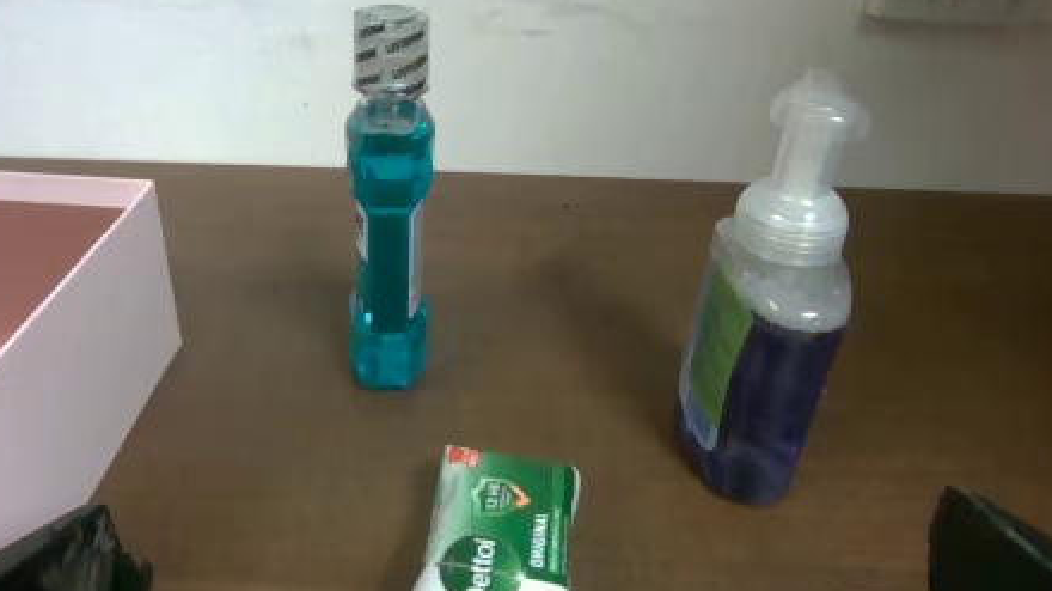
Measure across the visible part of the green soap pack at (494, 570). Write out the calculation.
True span ≈ 4.8 cm
Opposite edges: (425, 558), (567, 583)
Span in pixels = √((567 - 425)² + (583 - 558)²) = 144 px
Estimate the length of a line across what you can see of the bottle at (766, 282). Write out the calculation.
True span ≈ 5.6 cm
Opposite edges: (708, 268), (850, 303)
Span in pixels = √((850 - 708)² + (303 - 268)²) = 146 px
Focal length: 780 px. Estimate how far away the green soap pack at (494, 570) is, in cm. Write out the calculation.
Depth = focal length × true span / span in pixels = 780 × 4.8 / 144 = 26.0 cm
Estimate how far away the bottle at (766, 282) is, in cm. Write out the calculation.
Depth = focal length × true span / span in pixels = 780 × 5.6 / 146 = 29.9 cm
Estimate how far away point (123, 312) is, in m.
0.34
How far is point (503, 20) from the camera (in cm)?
57.3
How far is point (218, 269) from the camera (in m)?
0.48
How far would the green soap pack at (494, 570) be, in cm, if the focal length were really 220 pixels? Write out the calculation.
Depth = focal length × true span / span in pixels = 220 × 4.8 / 144 = 7.3 cm
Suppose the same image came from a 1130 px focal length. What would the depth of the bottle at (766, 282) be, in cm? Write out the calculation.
Depth = focal length × true span / span in pixels = 1130 × 5.6 / 146 = 43.3 cm
